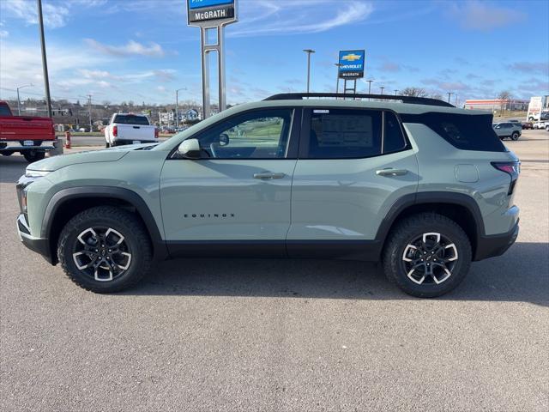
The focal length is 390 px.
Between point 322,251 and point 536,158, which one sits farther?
point 536,158

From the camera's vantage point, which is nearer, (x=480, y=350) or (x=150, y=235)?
(x=480, y=350)

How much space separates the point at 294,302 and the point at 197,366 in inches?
46.3

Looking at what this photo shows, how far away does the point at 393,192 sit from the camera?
11.3ft

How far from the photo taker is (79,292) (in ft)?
12.0

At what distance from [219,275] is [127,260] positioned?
3.15 ft

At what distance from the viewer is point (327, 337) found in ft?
9.68

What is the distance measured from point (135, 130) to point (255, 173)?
13.1m

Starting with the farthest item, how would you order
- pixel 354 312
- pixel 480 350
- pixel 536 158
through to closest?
pixel 536 158 > pixel 354 312 > pixel 480 350

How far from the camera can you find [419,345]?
9.41ft

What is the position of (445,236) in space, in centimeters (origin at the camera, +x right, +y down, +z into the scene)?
(157, 28, 355)

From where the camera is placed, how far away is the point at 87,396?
230 centimetres

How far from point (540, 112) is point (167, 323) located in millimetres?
92889

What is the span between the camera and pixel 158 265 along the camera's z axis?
14.5 feet

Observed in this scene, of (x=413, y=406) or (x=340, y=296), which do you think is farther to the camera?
(x=340, y=296)

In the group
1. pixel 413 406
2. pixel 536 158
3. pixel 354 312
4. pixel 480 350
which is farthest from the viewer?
pixel 536 158

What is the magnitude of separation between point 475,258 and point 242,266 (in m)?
2.39

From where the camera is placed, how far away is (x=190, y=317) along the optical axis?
324cm

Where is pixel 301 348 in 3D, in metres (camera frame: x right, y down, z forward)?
(0.20, 1.03, 2.80)

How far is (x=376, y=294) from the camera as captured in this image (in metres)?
3.72

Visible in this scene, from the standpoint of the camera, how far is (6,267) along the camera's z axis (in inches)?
165

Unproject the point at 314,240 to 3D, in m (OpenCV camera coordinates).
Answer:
(0.36, 0.32, 3.53)

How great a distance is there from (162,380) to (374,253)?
211cm
